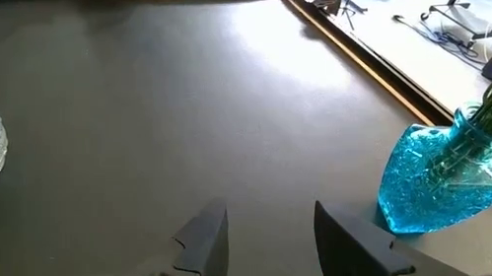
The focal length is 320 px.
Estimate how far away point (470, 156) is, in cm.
24.2
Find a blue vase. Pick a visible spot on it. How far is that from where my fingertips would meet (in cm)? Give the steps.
Where the fingertips would meet: at (284, 212), depth ~ 10.9 cm
Blue vase: at (446, 180), depth ~ 24.7 cm
Forward = object depth - fingertip depth = 24.7 - 10.9 = 13.8 cm
Right of the fingertips ~ 13.8 cm
Down from the fingertips ~ 0.0 cm
Distance = sqrt(forward**2 + right**2 + down**2) = sqrt(13.8**2 + 13.8**2 + 0.0**2) = 19.5 cm
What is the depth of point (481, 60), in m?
2.66
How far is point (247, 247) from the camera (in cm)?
27.2
